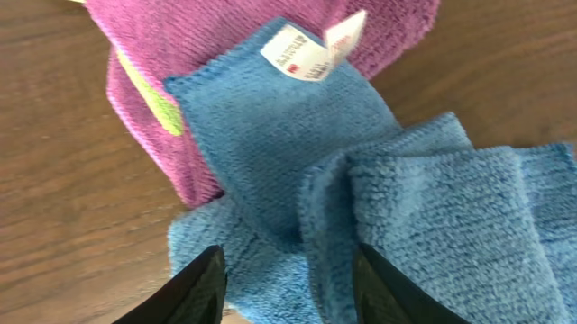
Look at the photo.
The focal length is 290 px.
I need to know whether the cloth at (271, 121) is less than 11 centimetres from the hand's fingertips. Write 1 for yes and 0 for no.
1
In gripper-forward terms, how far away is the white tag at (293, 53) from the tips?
33 millimetres.
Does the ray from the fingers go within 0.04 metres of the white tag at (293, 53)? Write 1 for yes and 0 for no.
0
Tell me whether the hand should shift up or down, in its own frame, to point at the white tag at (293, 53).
Up.
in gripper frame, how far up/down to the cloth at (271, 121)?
Up by 40 millimetres.
